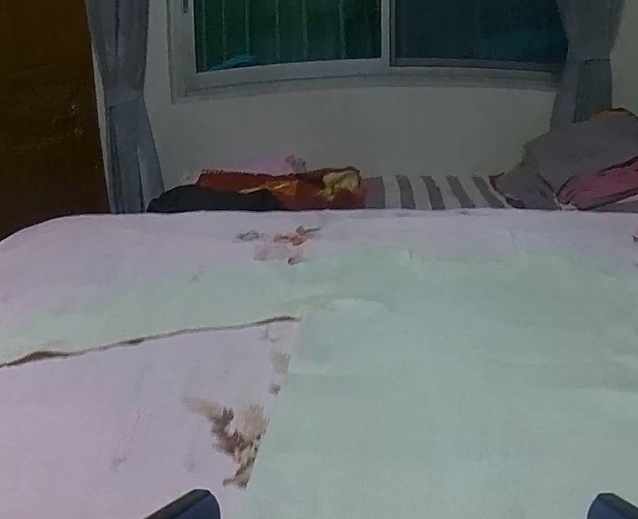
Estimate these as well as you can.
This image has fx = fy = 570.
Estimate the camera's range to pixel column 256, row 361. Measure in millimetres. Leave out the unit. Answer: 505
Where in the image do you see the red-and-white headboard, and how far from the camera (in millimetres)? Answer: red-and-white headboard not found
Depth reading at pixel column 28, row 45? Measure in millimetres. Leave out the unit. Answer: 2071
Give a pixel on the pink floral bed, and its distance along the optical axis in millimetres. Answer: column 41, row 425, 430 millimeters
